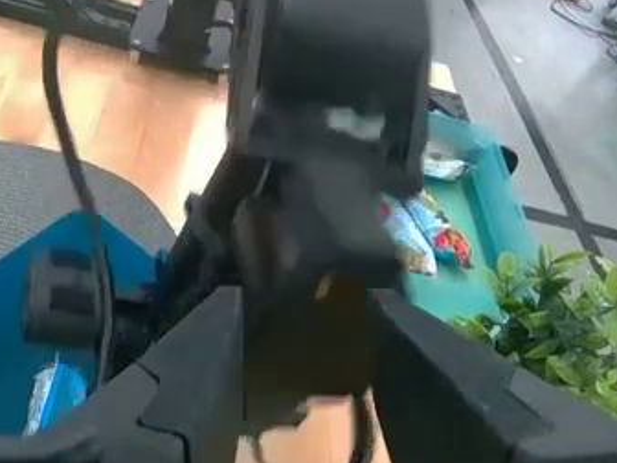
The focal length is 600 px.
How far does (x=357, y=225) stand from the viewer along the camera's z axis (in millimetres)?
191

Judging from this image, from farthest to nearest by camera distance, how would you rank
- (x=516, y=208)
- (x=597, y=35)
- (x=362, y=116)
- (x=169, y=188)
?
(x=597, y=35) > (x=516, y=208) > (x=169, y=188) > (x=362, y=116)

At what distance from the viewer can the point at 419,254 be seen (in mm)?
583

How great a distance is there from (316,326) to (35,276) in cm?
14.6

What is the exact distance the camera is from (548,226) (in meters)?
2.335

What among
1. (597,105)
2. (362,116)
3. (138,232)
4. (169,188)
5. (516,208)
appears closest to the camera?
(362,116)

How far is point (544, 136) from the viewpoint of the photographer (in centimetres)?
279.3

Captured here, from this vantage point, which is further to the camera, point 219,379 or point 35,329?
point 35,329

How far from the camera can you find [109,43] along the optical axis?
0.664 meters

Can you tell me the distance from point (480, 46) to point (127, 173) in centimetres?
301.6

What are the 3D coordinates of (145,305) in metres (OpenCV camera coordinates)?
(-0.083, 0.038, 0.293)

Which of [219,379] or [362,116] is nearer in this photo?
[219,379]

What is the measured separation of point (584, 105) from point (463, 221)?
2.844 m

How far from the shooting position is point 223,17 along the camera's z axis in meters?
0.696

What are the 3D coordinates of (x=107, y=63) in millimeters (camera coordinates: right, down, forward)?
(-229, -191, 646)

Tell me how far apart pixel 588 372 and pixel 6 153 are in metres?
0.493

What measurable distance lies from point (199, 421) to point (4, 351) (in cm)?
39.2

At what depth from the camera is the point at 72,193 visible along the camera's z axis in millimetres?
508

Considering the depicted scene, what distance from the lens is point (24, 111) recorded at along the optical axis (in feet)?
1.810

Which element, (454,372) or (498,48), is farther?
(498,48)

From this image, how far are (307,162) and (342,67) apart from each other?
40mm

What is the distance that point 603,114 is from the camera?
10.348ft

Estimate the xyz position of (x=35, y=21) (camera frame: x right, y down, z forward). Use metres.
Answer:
(-0.313, -0.241, 0.639)
